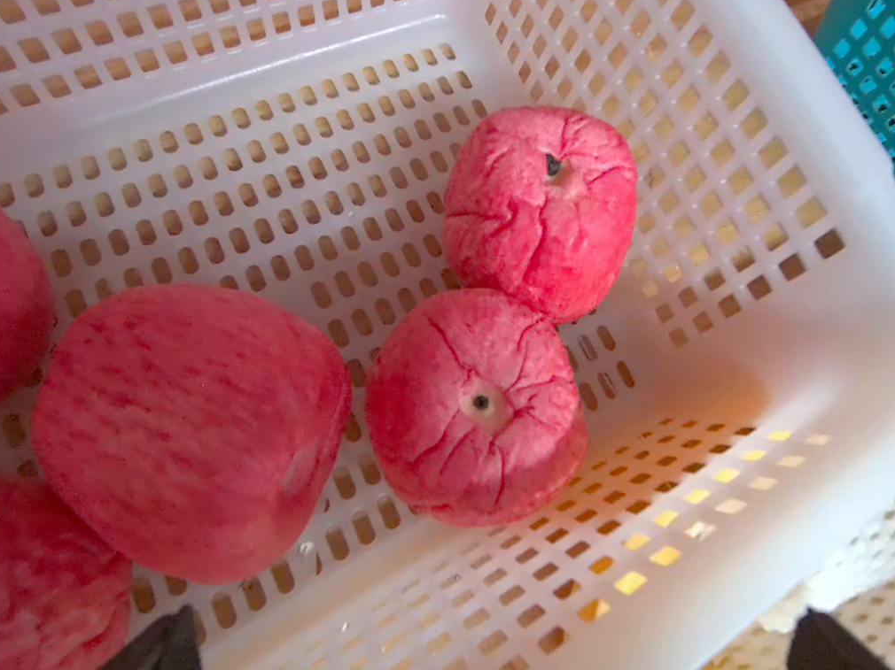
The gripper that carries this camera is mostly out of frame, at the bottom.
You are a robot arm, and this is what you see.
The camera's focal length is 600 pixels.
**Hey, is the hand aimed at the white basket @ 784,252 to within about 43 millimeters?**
No.

